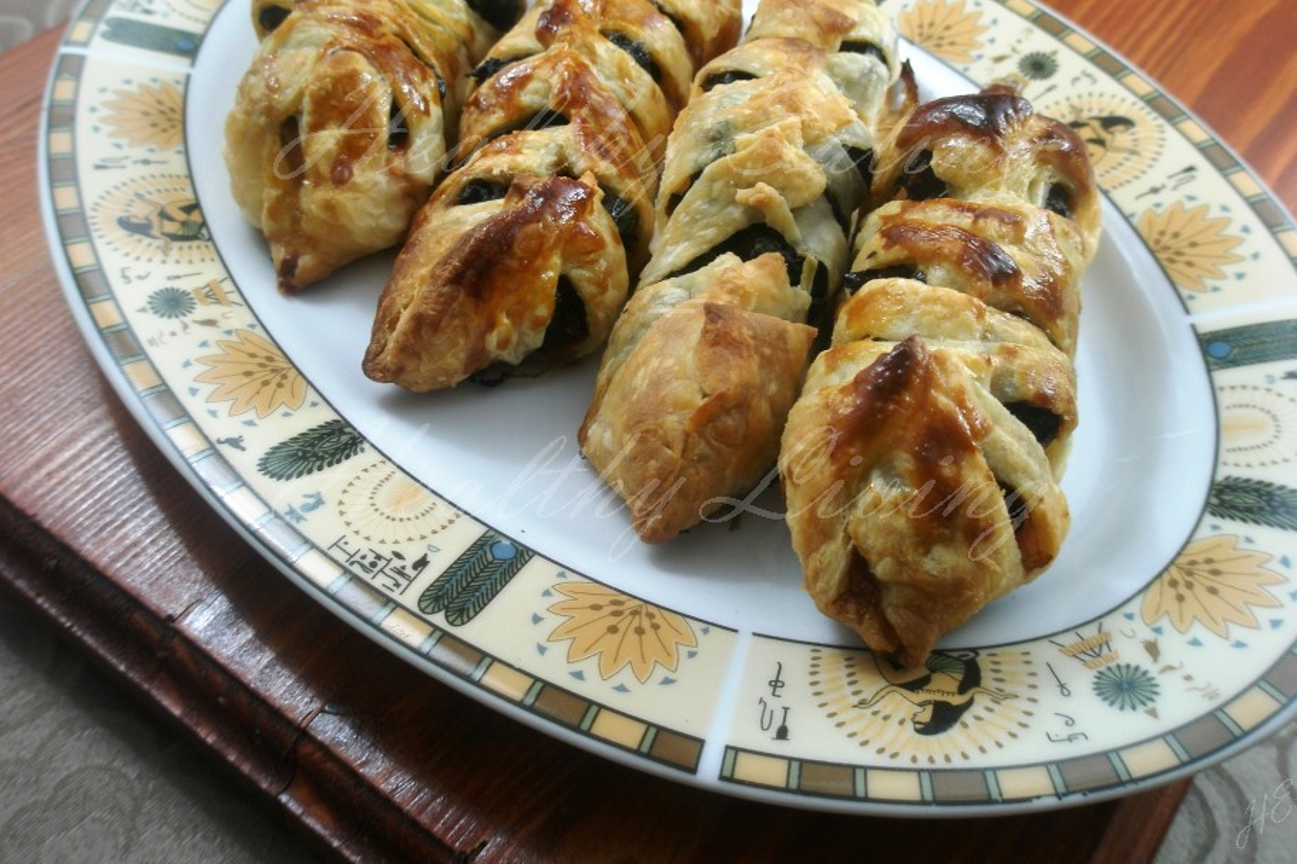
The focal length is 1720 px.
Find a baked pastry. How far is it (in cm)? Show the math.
Position in the image: (946, 377)
Endpoints: (884, 648), (1011, 93)
Apparent span = sqrt((1011 - 884)^2 + (648 - 93)^2) = 569 px
True span: about 11.6 cm
Distance from the camera = focal length * true span / apparent span = 1720 * 11.6 / 569 = 35.1 cm
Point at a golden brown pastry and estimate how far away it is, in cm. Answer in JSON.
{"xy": [741, 255], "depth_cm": 39.4}
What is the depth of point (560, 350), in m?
0.407
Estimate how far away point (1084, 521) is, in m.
0.386
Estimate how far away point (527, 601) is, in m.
0.351
